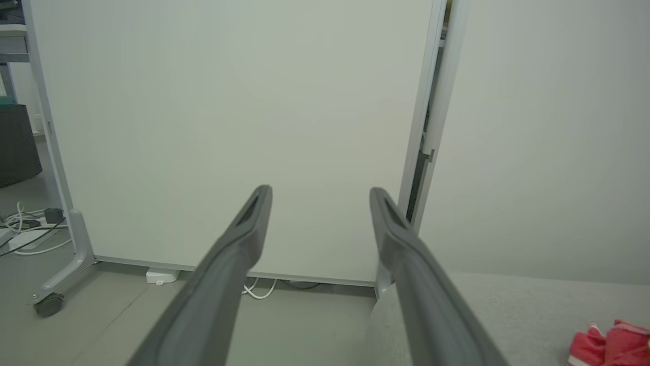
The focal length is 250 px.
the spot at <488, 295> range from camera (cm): 36.1
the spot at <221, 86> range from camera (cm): 59.9
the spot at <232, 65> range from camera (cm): 58.2
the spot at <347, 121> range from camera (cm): 61.3
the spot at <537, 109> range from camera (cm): 57.4
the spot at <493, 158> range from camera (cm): 62.3
